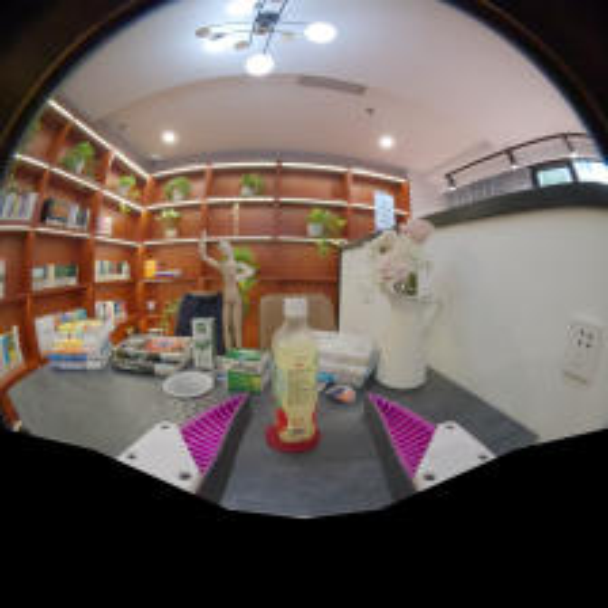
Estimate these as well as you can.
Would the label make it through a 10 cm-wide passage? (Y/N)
Y
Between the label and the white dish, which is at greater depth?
the white dish
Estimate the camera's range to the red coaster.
29.7 cm
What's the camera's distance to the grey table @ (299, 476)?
24.4 cm
